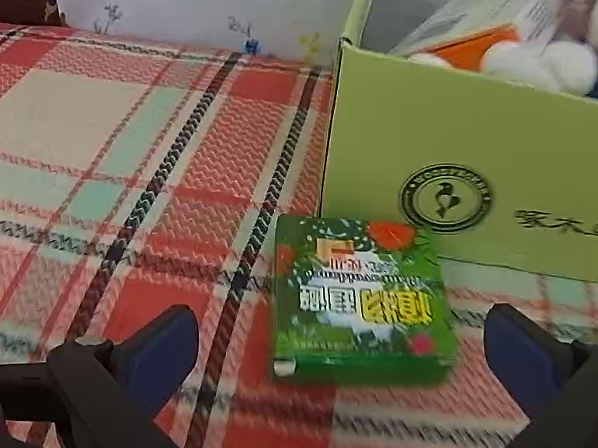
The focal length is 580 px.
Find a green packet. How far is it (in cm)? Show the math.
Pixel: (358, 289)
Opposite edges: (274, 297), (446, 301)
Span in pixels = √((446 − 274)² + (301 − 297)²) = 172 px
True span ≈ 6.0 cm
Distance = focal length × true span / span in pixels = 580 × 6.0 / 172 = 20.2 cm
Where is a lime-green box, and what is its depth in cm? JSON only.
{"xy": [526, 177], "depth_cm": 20.3}
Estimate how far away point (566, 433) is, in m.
0.07
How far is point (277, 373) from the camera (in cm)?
17.1
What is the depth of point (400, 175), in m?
0.21
